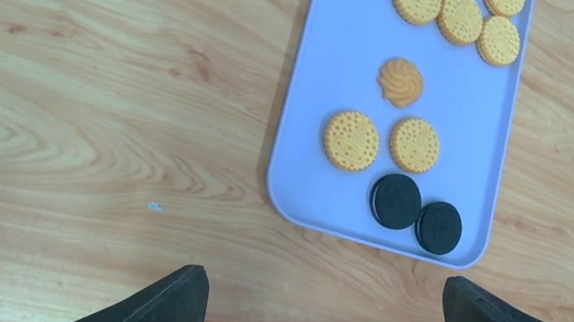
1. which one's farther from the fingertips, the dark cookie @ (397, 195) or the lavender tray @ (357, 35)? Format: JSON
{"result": "lavender tray"}
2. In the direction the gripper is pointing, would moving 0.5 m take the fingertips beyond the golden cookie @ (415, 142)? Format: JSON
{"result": true}
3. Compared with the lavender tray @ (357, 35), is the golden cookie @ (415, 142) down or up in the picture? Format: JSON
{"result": "down"}
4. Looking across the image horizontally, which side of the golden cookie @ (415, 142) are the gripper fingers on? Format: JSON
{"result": "left"}
